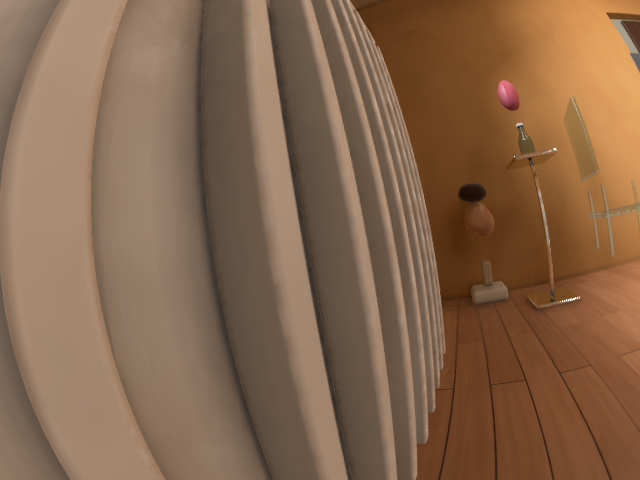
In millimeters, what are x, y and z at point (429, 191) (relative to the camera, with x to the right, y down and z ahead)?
(854, -378, 2010)

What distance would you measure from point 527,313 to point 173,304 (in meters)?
1.683

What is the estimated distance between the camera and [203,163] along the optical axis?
0.123 meters

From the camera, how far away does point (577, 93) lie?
130.8 cm

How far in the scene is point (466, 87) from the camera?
178.9 cm

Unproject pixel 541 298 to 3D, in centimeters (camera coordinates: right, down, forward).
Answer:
(133.4, 35.2, 125.8)

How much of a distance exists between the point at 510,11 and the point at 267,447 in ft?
10.278

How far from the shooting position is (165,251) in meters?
0.101

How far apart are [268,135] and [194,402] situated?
120 millimetres

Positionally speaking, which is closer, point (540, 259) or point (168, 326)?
point (168, 326)

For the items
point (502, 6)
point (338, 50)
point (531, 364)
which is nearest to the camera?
point (338, 50)

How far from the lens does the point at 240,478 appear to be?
100mm

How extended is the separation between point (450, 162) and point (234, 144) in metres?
2.161

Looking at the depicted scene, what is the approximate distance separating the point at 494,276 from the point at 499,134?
1.097m

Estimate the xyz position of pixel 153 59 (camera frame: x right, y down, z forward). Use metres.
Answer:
(-0.084, -0.091, 0.100)

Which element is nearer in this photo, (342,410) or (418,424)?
(342,410)

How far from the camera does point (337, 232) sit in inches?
7.37

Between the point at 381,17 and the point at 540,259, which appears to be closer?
the point at 540,259

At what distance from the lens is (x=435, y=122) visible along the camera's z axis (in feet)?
6.382

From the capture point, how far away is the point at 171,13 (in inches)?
4.23

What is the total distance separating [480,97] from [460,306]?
64.53 inches

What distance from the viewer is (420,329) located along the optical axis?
1.112 feet

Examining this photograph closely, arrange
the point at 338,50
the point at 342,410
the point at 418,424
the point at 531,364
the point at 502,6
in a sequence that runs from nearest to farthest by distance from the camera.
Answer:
the point at 342,410, the point at 338,50, the point at 418,424, the point at 531,364, the point at 502,6
